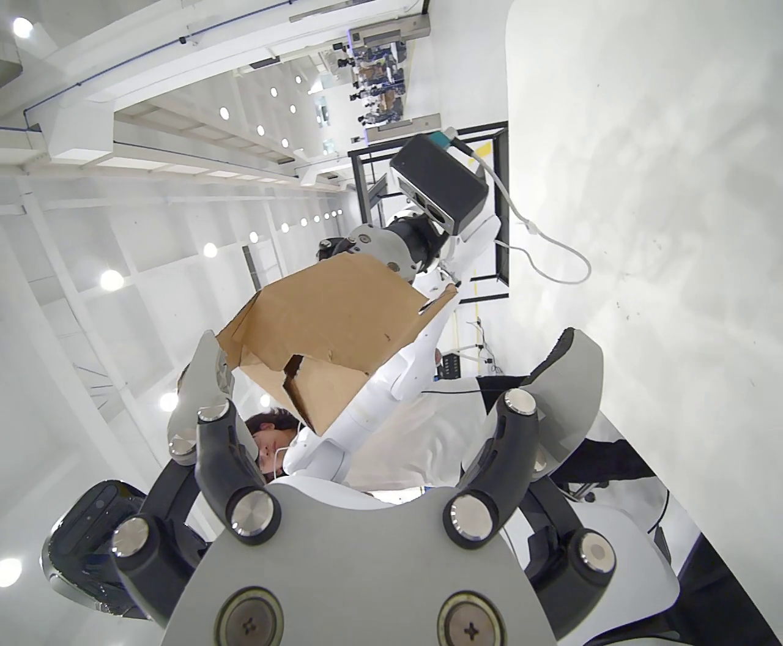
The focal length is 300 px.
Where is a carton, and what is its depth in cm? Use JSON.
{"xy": [311, 337], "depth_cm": 17.6}
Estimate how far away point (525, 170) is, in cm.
54.9
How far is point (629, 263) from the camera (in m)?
0.31
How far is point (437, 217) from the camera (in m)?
0.21
